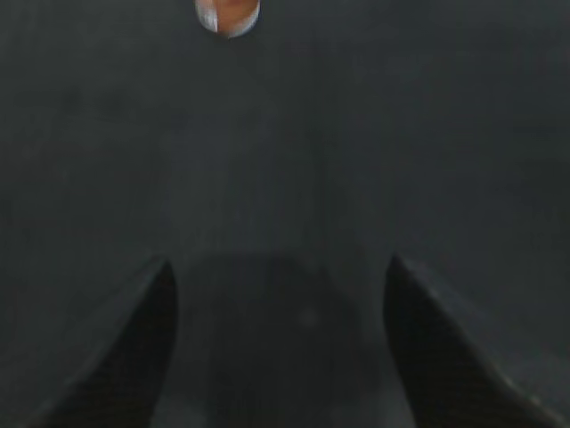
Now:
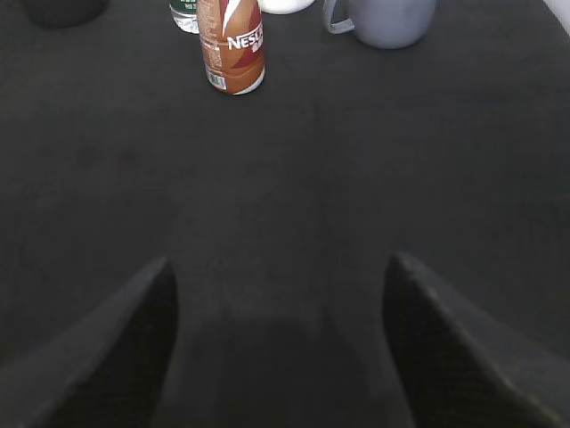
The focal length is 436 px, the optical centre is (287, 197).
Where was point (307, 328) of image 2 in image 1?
[323, 285]
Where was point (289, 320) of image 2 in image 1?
[304, 277]
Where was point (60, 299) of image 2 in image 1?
[65, 252]
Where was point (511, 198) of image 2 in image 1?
[537, 152]
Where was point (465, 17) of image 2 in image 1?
out of view
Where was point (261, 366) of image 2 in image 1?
[276, 322]
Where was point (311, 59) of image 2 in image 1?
out of view
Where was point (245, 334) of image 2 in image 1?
[259, 291]
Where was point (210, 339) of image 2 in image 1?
[223, 295]
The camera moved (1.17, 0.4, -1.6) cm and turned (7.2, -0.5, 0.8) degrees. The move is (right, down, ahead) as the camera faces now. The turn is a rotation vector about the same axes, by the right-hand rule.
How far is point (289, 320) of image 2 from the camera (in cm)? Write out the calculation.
Same point in image 1: (304, 277)
Lens distortion: small
Without the rotation = (304, 277) rotated by (-7.2, 0.5, -0.8) degrees = (310, 335)
Disparity in x = 310 - 289 = 21 px
Pixels from centre = 310 - 287 = 23 px
Depth = (focal length · move right - pixels from centre · move ahead) / disparity = (436 · 1.17 - 23 · (-1.6)) / 21 = (510.12 - (-36.8)) / 21 = 546.92 / 21 = 26.0 cm
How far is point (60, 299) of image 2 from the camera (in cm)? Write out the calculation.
Same point in image 1: (65, 252)
Lens distortion: small
Without the rotation = (65, 252) rotated by (-7.2, 0.5, -0.8) degrees = (66, 312)
Disparity in y = 312 - 299 = 13 px
Pixels from centre = 312 - 197 = 115 px
Depth = (focal length · move down - pixels from centre · move ahead) / disparity = (436 · 0.4 - 115 · (-1.6)) / 13 = (174.4 - (-184)) / 13 = 358.4 / 13 = 27.6 cm
